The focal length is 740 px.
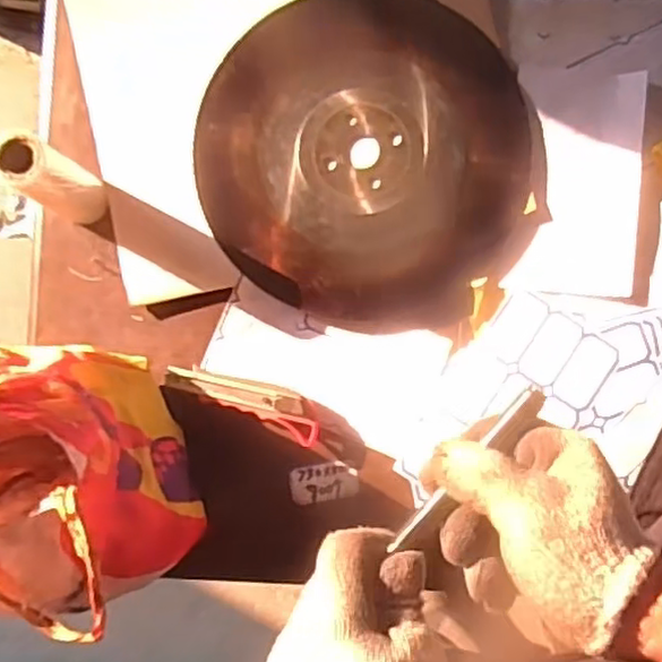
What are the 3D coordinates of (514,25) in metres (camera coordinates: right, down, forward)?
(0.176, -0.283, 0.703)

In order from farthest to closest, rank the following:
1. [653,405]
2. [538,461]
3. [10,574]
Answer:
[653,405]
[10,574]
[538,461]

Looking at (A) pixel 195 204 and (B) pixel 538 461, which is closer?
(B) pixel 538 461

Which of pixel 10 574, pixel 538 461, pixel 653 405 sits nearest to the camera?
pixel 538 461

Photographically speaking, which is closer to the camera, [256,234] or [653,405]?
[653,405]

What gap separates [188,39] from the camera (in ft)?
2.489

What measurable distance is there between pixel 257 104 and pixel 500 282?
283 millimetres

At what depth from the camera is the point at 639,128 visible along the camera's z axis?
0.659 m

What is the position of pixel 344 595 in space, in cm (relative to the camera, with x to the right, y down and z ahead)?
(0.8, 13.7, 37.1)

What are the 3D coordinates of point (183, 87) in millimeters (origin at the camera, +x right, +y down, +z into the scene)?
(-129, -222, 754)

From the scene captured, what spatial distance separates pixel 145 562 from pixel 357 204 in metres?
0.361

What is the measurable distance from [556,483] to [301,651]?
6.21 inches

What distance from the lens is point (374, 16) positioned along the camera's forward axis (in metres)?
0.737

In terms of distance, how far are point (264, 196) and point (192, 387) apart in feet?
0.620

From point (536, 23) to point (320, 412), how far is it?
0.417m

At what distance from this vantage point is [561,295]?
65.9 cm

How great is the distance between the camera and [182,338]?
729 millimetres

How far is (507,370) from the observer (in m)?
0.655

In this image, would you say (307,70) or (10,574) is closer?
(10,574)

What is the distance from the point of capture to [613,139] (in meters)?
0.669

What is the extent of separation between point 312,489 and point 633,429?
0.298 meters

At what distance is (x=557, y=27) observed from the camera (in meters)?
0.698

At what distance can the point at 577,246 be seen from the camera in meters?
0.662
